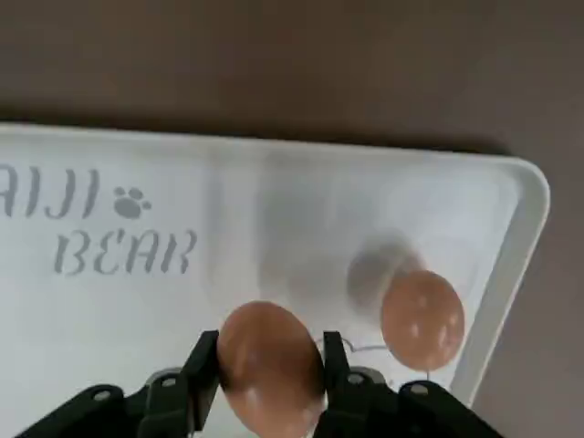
| range to point (507, 180) (cm) | 19.2 |
| camera depth of point (15, 130) (cm) | 13.5 |
| distance between point (526, 137) and point (428, 136) (cm) | 5.6 |
| nearer of point (567, 386) and point (374, 81) | point (374, 81) |
